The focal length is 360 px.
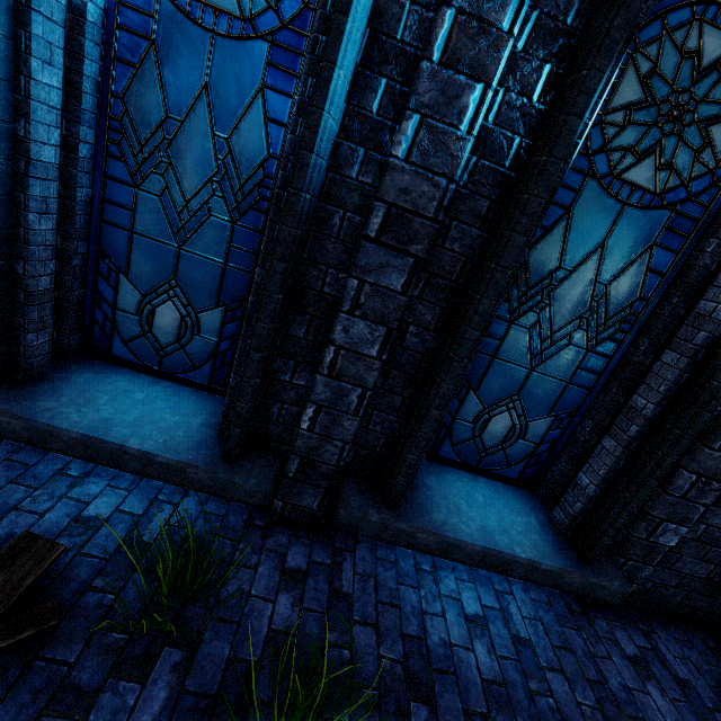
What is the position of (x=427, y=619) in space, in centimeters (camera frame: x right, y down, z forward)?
(51, 197, 274)

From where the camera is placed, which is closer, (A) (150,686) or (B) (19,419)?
(A) (150,686)

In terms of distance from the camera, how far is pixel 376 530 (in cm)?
271

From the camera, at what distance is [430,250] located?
2344mm

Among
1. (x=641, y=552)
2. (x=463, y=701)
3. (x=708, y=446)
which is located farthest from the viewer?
(x=641, y=552)

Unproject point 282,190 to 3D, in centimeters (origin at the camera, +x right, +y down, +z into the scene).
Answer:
(-47, -102, 217)

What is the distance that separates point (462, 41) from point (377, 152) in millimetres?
668

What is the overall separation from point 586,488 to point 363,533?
1892 millimetres

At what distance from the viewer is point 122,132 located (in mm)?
2469

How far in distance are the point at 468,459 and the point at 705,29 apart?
11.1ft

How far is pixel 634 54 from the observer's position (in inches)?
90.0

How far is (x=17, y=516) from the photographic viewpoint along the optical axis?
241 cm

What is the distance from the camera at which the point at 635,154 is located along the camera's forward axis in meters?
2.48

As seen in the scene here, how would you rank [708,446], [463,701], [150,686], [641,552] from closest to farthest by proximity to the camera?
[150,686] → [463,701] → [708,446] → [641,552]

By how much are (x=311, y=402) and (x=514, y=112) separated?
2.22 meters

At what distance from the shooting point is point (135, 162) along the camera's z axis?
2.54 m

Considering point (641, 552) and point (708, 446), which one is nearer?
point (708, 446)

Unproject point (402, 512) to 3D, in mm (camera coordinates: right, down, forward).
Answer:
(327, 1173, 2791)

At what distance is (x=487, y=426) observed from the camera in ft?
10.7

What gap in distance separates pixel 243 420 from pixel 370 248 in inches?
56.8

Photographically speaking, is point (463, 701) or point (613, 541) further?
point (613, 541)

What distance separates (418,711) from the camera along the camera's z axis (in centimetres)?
218

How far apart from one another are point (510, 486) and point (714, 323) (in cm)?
204
